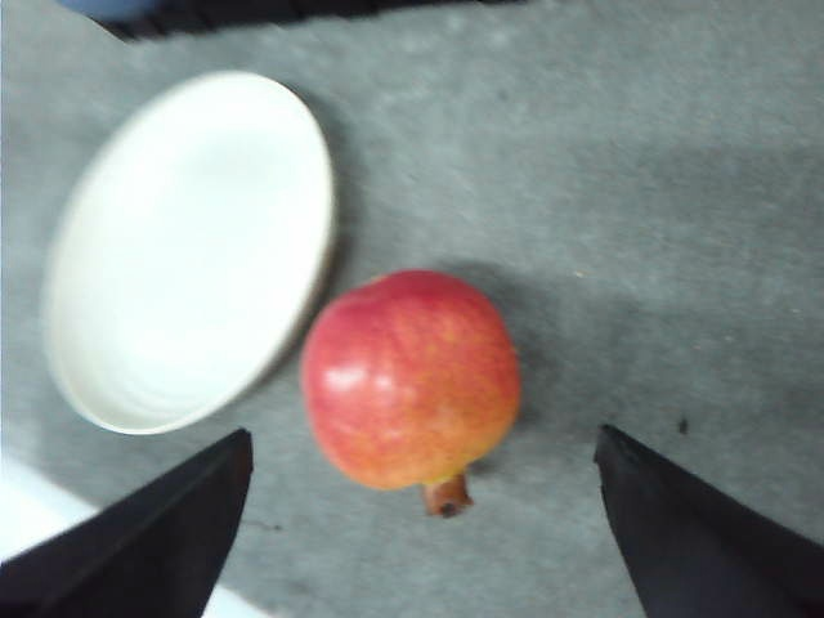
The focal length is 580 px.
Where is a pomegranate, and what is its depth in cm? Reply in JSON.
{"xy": [410, 380], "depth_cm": 17.6}
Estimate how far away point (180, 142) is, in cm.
35.3
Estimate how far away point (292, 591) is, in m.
0.253
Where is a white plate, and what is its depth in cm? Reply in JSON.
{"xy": [193, 243], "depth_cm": 33.6}
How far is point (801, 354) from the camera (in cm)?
19.2
